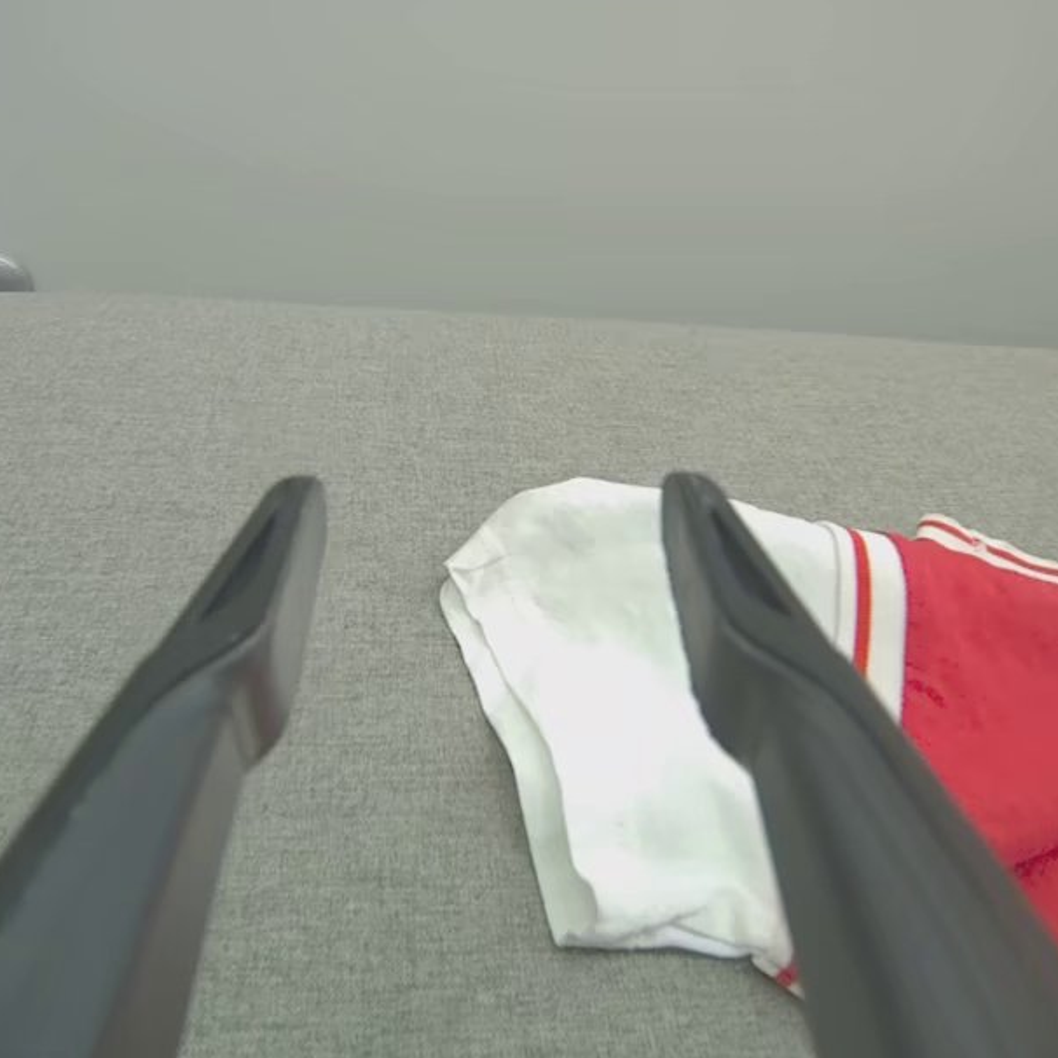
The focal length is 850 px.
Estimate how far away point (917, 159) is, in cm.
60.2
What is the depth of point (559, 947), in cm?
18.9
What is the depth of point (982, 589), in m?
0.227
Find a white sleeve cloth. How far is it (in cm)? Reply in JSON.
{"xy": [645, 835], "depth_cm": 19.6}
